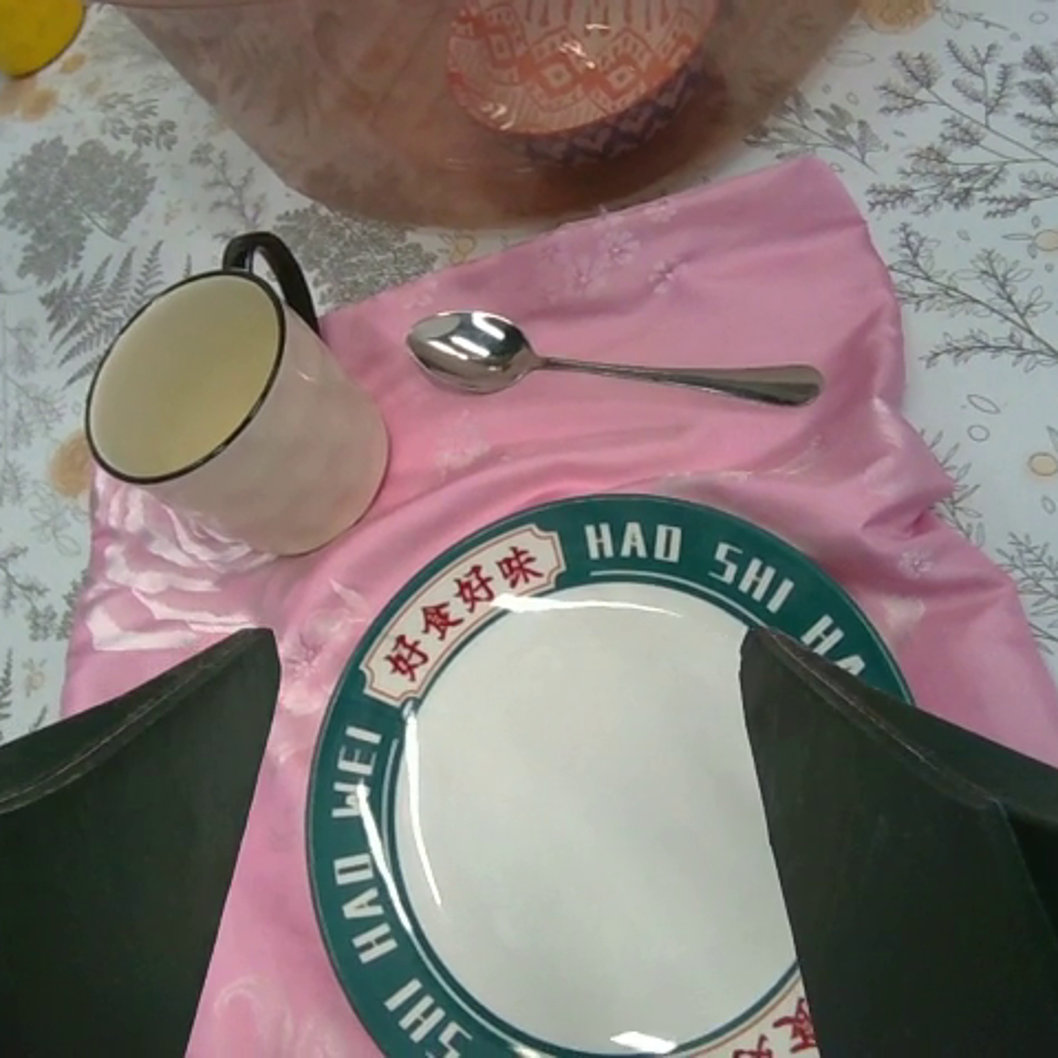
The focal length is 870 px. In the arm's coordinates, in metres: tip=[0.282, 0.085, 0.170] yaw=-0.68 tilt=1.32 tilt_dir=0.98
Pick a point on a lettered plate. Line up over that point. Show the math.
Lettered plate: at (541, 860)
Spot straight below the gripper: (662, 785)
Gap right in the image ≈ -0.041 m
Gap up in the image ≈ -0.023 m
Image right, in the arm's axes = (cos(yaw), sin(yaw)) = (cos(-0.68), sin(-0.68)) = (0.778, -0.629)
Image up, in the arm's axes = (-sin(yaw), cos(yaw)) = (0.629, 0.778)
Move = gap right × image right + gap up × image up = -0.041 × (0.778, -0.629) + (-0.023) × (0.629, 0.778) = (-0.046, 0.008) m
New position = tip + move = (0.282, 0.085) + (-0.046, 0.008) = (0.236, 0.093) m
Distance to move = √((-0.046)² + 0.008²) = 0.047 m
Lined up before moving (within 0.02 m)? 0.047 ≥ 0.02, so no
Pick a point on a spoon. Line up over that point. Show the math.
Spoon: at (466, 351)
Spot straight below the gripper: (662, 785)
Gap right in the image ≈ -0.069 m
Gap up in the image ≈ 0.177 m
Image right, in the arm's axes = (cos(yaw), sin(yaw)) = (cos(-0.68), sin(-0.68)) = (0.778, -0.629)
Image up, in the arm's axes = (-sin(yaw), cos(yaw)) = (0.629, 0.778)
Move = gap right × image right + gap up × image up = -0.069 × (0.778, -0.629) + 0.177 × (0.629, 0.778) = (0.058, 0.181) m
New position = tip + move = (0.282, 0.085) + (0.058, 0.181) = (0.340, 0.266) m
Distance to move = √(0.058² + 0.181²) = 0.190 m
Lined up before moving (within 0.02 m)? 0.190 ≥ 0.02, so no
